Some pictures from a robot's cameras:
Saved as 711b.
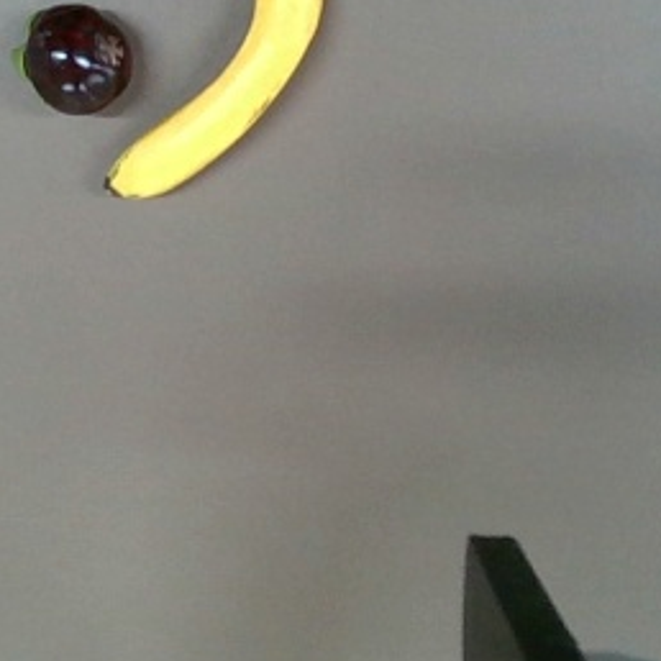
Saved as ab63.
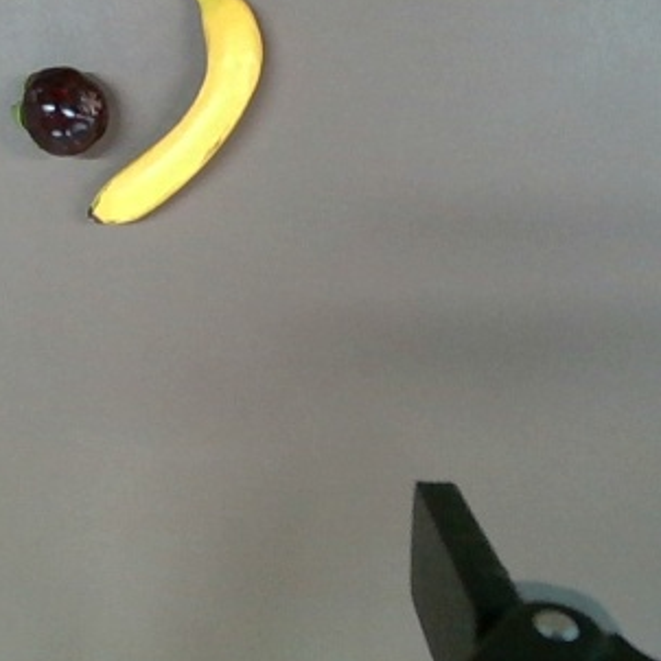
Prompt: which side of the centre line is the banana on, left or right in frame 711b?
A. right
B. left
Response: B

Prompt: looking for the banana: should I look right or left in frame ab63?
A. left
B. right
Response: A

